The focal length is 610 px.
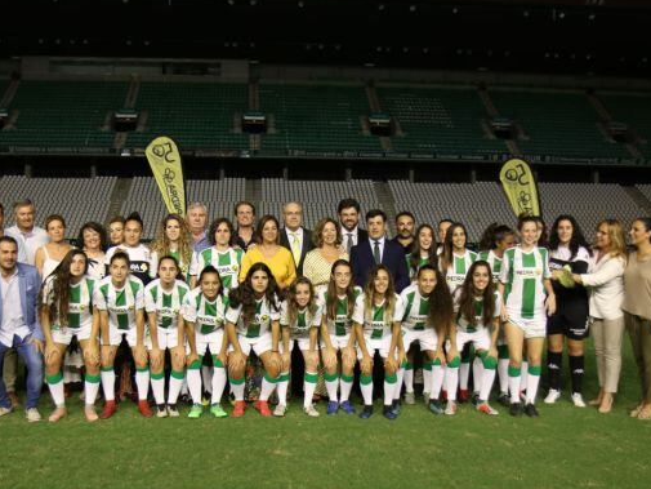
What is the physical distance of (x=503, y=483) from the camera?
405 centimetres

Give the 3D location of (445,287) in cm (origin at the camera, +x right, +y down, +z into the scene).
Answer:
(111, 40, 565)

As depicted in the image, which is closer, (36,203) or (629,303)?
(629,303)

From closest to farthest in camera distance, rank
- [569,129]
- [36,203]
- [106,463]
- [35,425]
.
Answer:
[106,463] → [35,425] → [36,203] → [569,129]

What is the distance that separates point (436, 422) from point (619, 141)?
29.6 metres

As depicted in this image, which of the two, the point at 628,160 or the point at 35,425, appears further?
the point at 628,160

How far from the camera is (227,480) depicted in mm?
4008

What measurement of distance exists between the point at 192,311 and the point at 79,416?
4.57ft

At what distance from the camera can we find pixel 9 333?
209 inches

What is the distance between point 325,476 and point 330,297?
1831mm

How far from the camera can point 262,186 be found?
2761 centimetres

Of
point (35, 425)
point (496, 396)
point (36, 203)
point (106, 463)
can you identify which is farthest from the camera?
point (36, 203)

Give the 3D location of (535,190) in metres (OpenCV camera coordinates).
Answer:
(3.08, -0.78, 9.03)

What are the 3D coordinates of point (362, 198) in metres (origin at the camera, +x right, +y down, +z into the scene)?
(1.66, -2.06, 27.39)

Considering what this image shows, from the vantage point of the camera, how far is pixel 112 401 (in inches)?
215

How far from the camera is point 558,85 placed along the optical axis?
111 ft

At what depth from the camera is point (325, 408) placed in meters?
5.75

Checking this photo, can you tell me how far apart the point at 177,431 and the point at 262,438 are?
0.74 m

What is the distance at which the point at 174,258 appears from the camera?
568 centimetres

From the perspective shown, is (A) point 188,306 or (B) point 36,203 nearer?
(A) point 188,306

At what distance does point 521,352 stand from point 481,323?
0.46 meters

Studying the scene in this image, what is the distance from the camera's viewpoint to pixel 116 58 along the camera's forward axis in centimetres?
3176

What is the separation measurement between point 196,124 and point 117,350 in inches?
951
